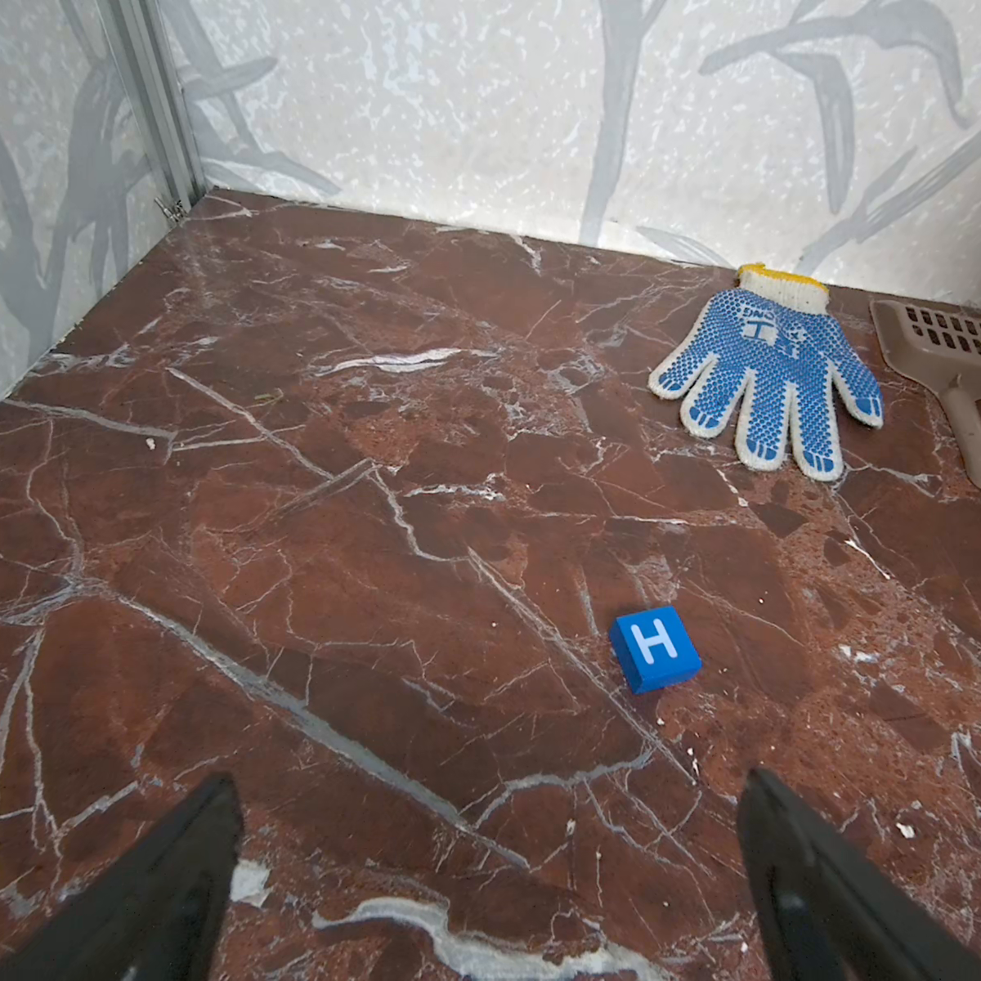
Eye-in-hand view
Input: Tell me whether the blue dotted glove has to head closer to the camera or farther from the camera to reach the blue cube at (654, 648).
Output: closer
Input: Answer right or left: which side of the blue dotted glove is the gripper on in the image?
Output: left
Input: From the blue cube at (654, 648), is the gripper toward the left or right edge of the image?
Output: left
Input: From the blue cube at (654, 648), is the blue dotted glove down or up in the frame?
Output: up
